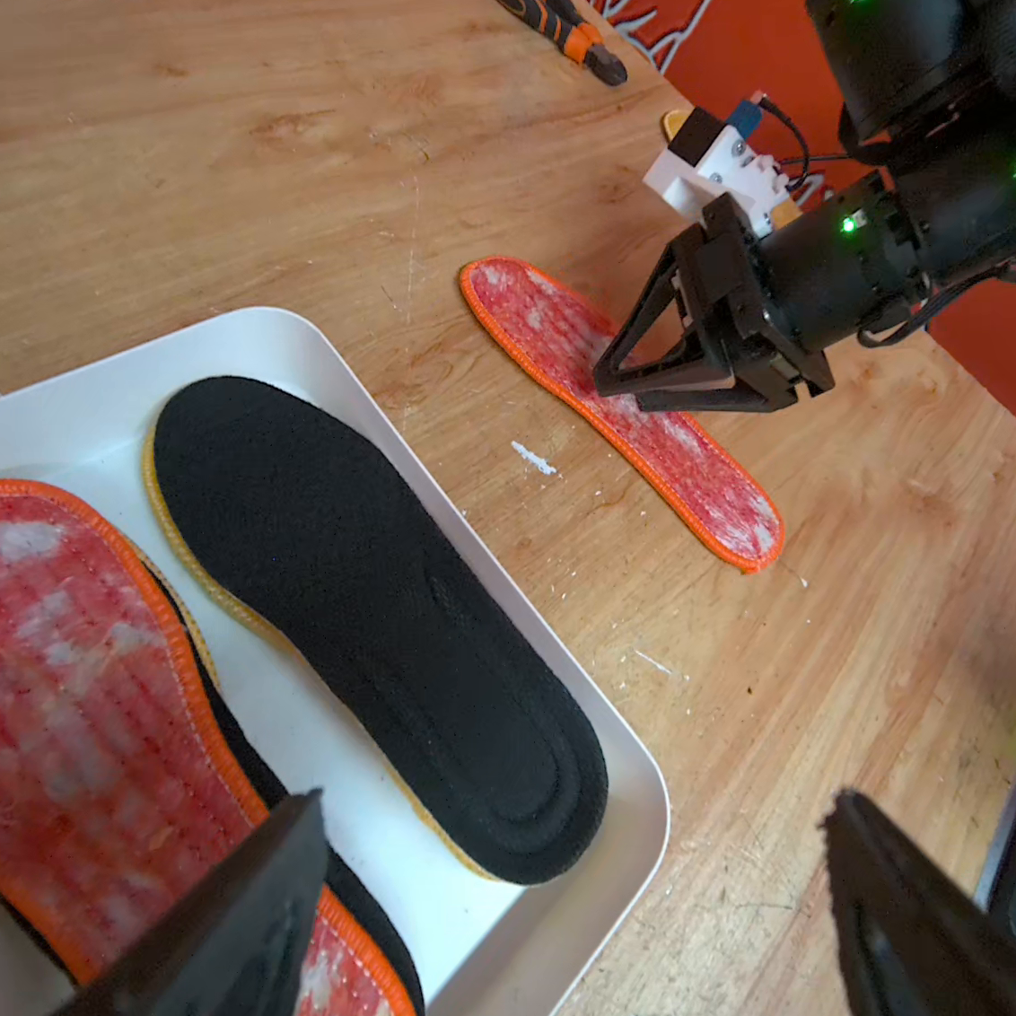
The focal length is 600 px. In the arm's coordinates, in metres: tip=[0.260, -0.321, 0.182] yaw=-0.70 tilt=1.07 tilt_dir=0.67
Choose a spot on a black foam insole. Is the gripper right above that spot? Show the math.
Black foam insole: at (369, 611)
Going straight down, the gripper lands at: (428, 859)
Gap right in the picture ≈ -0.035 m
Gap up in the picture ≈ 0.077 m
Picture right, in the arm's axes = (cos(yaw), sin(yaw)) = (cos(-0.70), sin(-0.70)) = (0.765, -0.644)
Picture up, in the arm's axes = (-sin(yaw), cos(yaw)) = (0.644, 0.765)
Move = gap right · picture right + gap up · picture up = -0.035 · (0.765, -0.644) + 0.077 · (0.644, 0.765) = (0.023, 0.081) m
New position = tip + move = (0.260, -0.321) + (0.023, 0.081) = (0.283, -0.240) m
Distance to move = √(0.023² + 0.081²) = 0.084 m
Lined up (within 0.02 m)? 0.084 ≥ 0.02, so no
